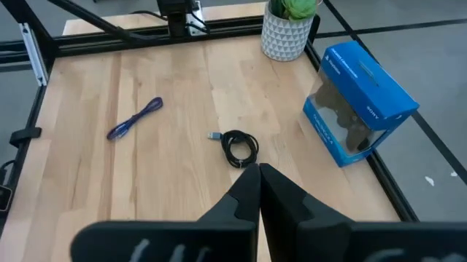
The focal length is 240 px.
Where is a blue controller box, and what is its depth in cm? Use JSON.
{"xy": [359, 105], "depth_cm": 38.7}
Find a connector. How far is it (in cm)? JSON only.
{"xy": [214, 135], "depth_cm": 52.8}
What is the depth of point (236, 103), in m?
0.588
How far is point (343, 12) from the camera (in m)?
2.389
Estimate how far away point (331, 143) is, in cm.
50.2
